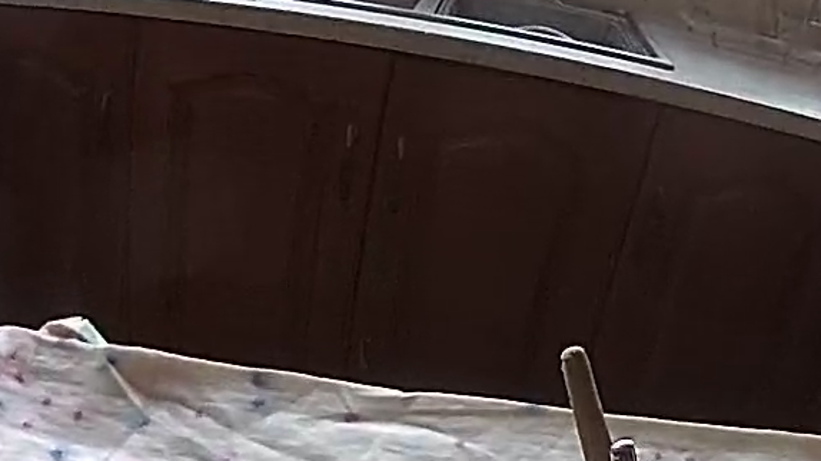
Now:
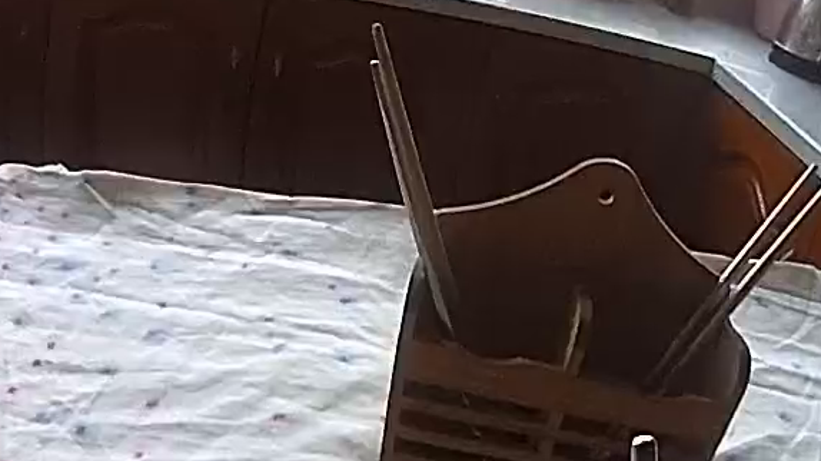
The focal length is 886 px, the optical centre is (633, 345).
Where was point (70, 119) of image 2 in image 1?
[160, 202]
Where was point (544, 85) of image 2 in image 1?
[716, 174]
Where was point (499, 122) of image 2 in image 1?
[663, 216]
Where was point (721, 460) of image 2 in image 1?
out of view
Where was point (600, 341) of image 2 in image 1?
out of view
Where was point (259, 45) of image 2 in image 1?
[379, 119]
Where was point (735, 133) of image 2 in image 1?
out of view
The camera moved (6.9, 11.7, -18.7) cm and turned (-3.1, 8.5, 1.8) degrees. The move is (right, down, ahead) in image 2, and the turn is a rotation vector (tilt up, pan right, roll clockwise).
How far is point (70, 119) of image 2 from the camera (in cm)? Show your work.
Match in image 1: (160, 202)
Lens distortion: too large to triangulate
Depth by eye ≈ 114.5 cm
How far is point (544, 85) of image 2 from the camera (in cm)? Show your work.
Match in image 1: (716, 174)
Lens distortion: too large to triangulate
Depth by eye ≈ 134.6 cm
